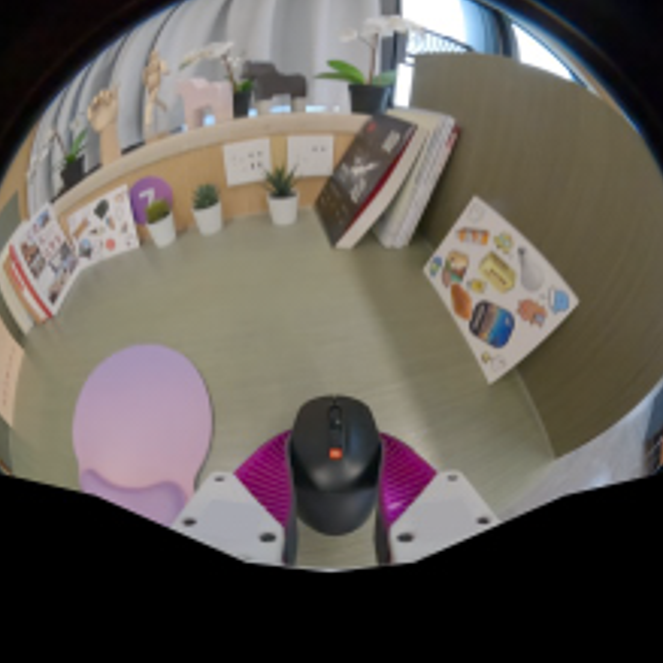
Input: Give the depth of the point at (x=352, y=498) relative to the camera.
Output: approx. 4.5 in
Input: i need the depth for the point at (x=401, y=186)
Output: approx. 14.4 in
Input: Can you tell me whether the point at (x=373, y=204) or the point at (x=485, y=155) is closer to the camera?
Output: the point at (x=485, y=155)
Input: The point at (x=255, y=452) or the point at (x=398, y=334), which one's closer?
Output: the point at (x=255, y=452)
